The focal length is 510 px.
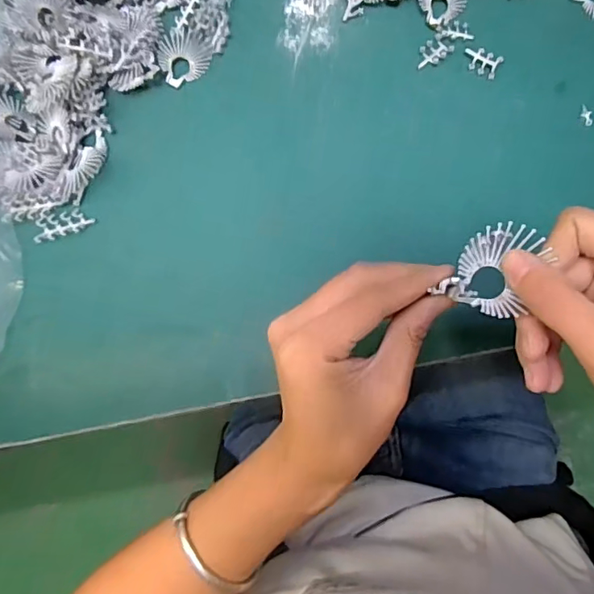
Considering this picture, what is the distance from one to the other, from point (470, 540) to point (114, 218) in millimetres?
335

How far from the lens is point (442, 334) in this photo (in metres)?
0.34

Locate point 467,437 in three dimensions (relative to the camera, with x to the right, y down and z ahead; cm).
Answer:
(14.3, 11.6, 42.9)

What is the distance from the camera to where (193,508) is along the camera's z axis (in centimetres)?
30.4

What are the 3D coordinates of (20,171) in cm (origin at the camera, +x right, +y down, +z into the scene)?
(-19.9, -9.3, 38.8)

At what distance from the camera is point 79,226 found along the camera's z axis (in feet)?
1.29

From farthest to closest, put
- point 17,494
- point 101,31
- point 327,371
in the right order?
point 17,494 > point 101,31 > point 327,371

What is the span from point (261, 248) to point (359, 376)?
0.17 m

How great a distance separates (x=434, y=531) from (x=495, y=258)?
0.757 feet

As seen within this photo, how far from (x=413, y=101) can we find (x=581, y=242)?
213 mm

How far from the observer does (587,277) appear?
8.38 inches

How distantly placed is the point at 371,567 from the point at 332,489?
4.64 inches

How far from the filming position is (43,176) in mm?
391

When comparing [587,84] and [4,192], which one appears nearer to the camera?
[587,84]

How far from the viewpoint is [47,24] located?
381mm

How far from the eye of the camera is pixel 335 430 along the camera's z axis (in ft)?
0.76

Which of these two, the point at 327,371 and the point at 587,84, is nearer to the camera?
the point at 327,371

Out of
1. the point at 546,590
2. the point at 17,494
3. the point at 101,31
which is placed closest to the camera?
the point at 546,590

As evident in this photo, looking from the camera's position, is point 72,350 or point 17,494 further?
point 17,494

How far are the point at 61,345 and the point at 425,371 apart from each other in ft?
0.97

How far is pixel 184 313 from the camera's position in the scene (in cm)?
37.6

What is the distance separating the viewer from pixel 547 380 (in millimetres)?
224

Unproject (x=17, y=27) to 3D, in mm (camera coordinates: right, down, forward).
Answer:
(-200, -195, 377)
